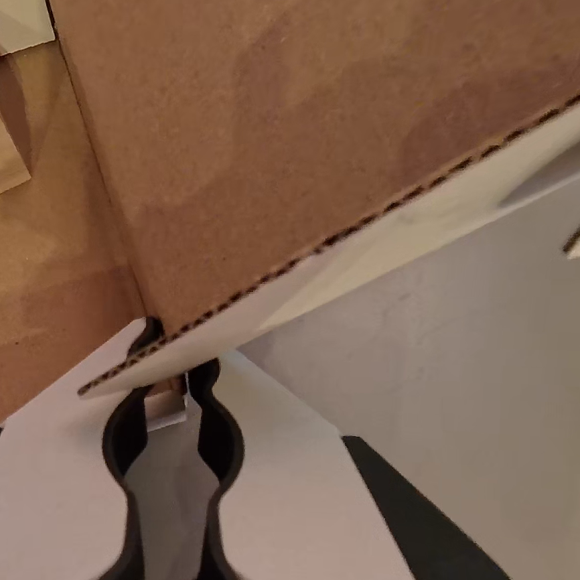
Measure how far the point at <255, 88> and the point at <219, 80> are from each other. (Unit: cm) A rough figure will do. Approx. 1 centimetre
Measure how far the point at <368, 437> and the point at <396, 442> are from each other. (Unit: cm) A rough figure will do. Approx. 1 centimetre
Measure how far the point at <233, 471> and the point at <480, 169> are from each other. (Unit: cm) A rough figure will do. Approx. 5 centimetres
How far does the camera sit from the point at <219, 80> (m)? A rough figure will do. Approx. 0.12 metres
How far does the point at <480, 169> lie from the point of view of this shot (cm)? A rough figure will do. Approx. 7 centimetres
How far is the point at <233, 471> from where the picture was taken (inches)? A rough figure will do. Approx. 3 inches
